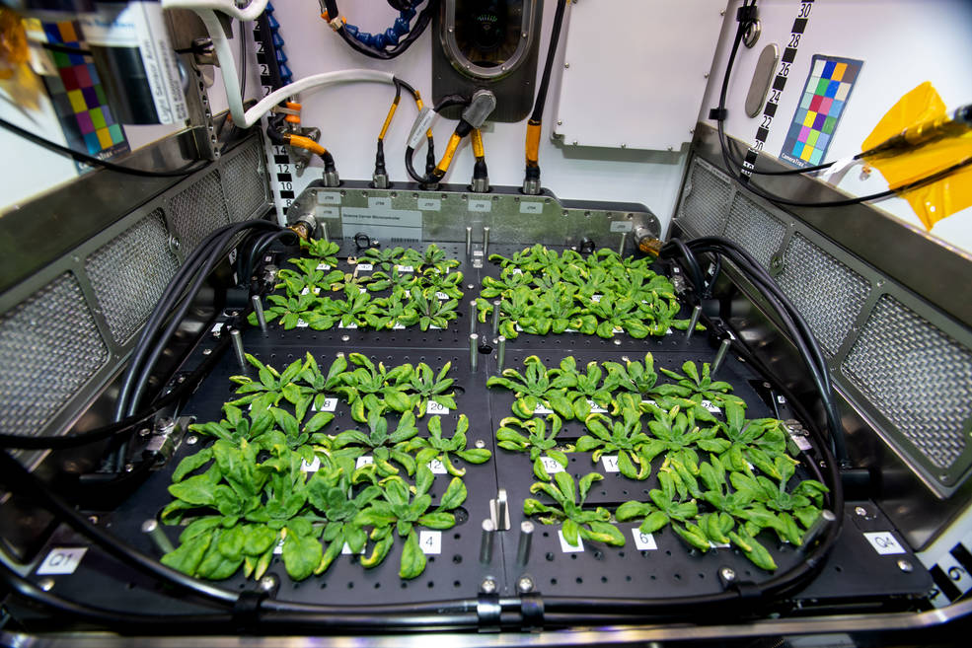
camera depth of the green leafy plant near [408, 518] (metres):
0.314
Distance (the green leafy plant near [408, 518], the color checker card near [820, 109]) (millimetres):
399
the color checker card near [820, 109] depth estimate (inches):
16.0
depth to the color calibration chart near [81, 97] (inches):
12.0
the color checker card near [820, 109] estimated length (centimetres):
8.4
